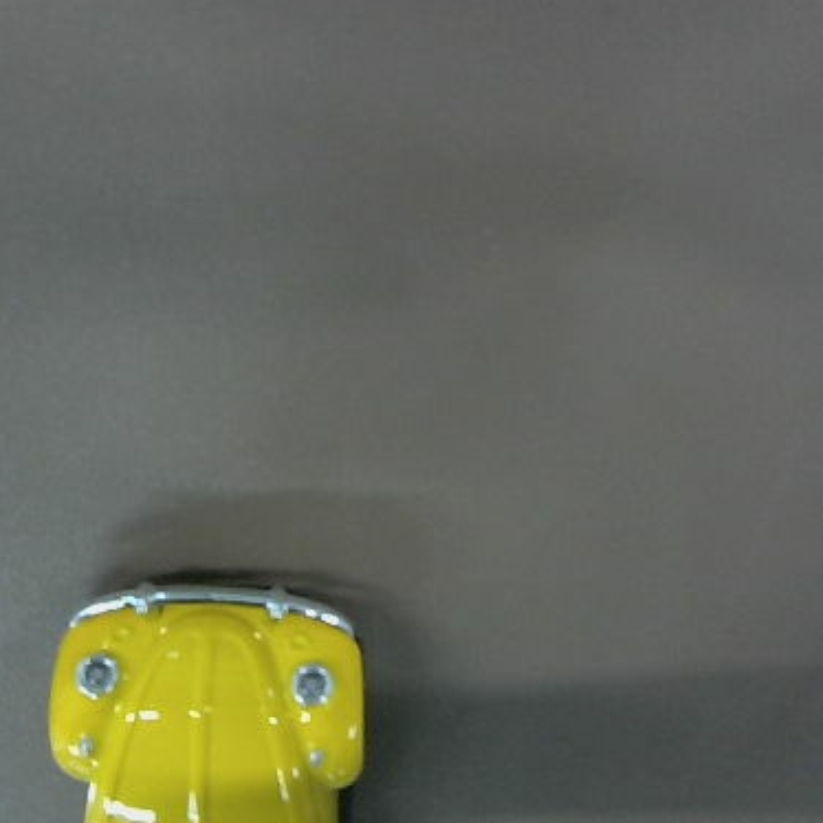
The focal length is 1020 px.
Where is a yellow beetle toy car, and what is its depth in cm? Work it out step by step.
Location: (203, 700)
Edges: (51, 747), (361, 747)
Apparent size = 361 − 51 = 310 px
Real size ≈ 5.2 cm
Distance = focal length × real size / apparent size = 1020 × 5.2 / 310 = 17.1 cm
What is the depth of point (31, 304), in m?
0.16
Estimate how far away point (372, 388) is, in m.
0.17
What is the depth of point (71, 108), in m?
0.14
